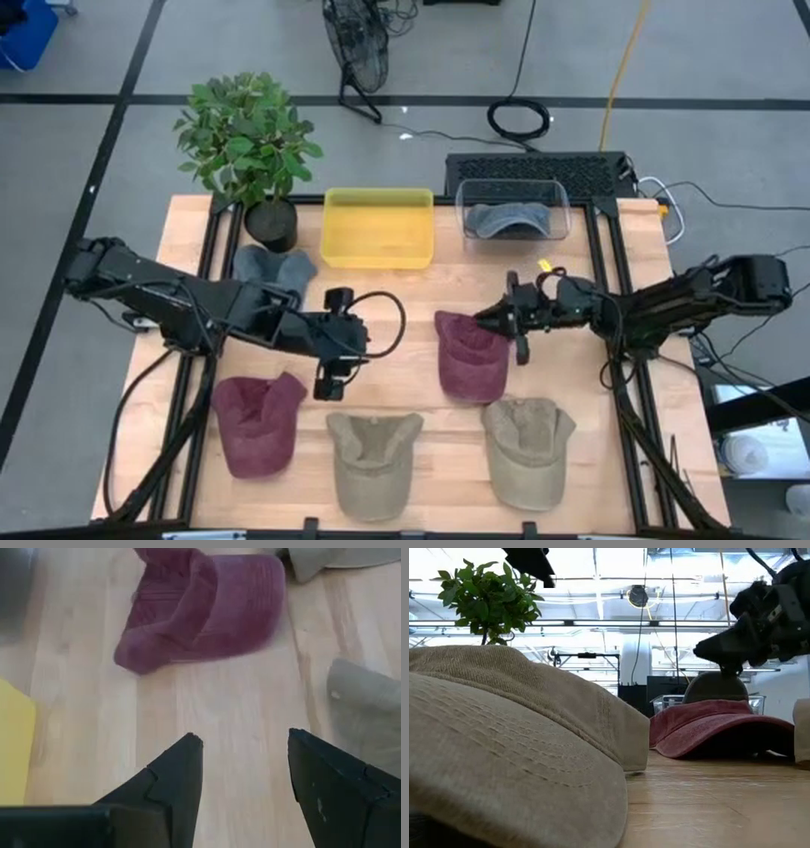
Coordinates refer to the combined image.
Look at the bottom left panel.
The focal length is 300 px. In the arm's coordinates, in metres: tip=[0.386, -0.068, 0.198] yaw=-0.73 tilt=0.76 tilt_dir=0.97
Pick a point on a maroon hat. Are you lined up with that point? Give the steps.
Maroon hat: at (199, 605)
Going straight down, the gripper lands at: (251, 784)
Offset right in the picture ≈ -0.045 m
Offset up in the picture ≈ 0.175 m
Picture right, in the arm's axes = (cos(yaw), sin(yaw)) = (cos(-0.73), sin(-0.73)) = (0.745, -0.667)
Picture up, in the arm's axes = (-sin(yaw), cos(yaw)) = (0.667, 0.745)
Move = offset right × picture right + offset up × picture up = -0.045 × (0.745, -0.667) + 0.175 × (0.667, 0.745) = (0.083, 0.160) m
Target = tip + move = (0.386, -0.068) + (0.083, 0.160) = (0.469, 0.092) m
Distance to move = √(0.083² + 0.160²) = 0.180 m
Lined up (within 0.02 m)? 0.180 ≥ 0.02, so no
